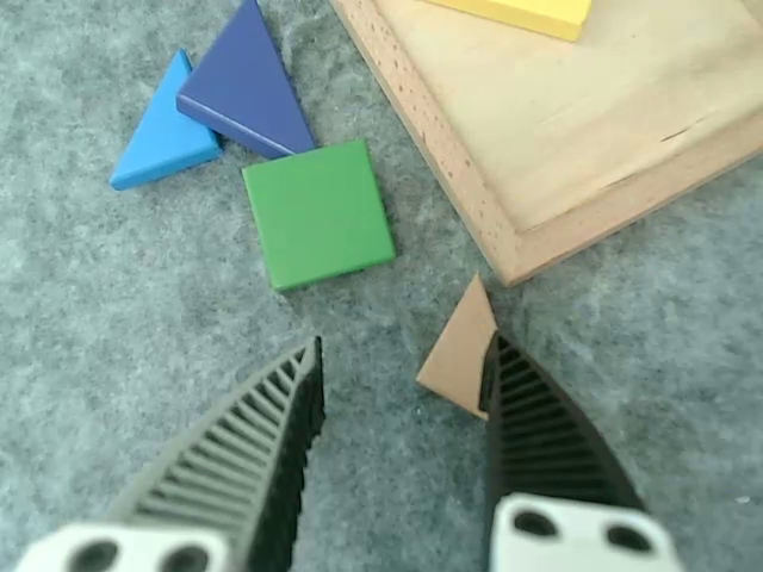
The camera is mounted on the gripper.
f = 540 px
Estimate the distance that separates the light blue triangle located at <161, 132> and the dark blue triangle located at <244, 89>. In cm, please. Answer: Roughly 2.6cm.
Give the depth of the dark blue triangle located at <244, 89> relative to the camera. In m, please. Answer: Roughly 0.145m.
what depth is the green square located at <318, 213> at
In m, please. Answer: Roughly 0.131m.
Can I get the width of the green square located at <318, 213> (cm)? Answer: Roughly 3.0cm.
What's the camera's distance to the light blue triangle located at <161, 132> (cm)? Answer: Roughly 14.8cm.
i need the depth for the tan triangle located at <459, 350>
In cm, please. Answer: Roughly 13.1cm.
